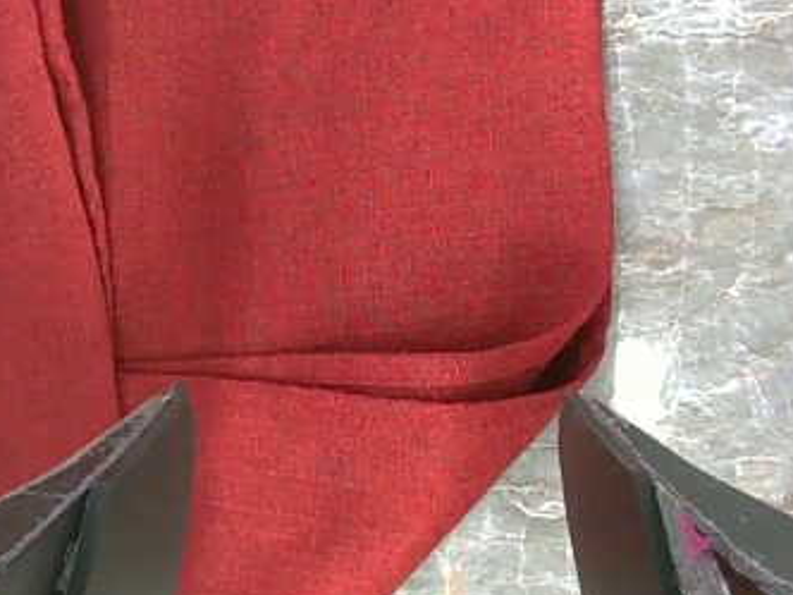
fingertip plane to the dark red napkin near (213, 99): 138 millimeters
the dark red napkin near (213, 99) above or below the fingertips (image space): Above
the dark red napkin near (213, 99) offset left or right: Left: 48 millimeters
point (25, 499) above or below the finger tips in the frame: Below
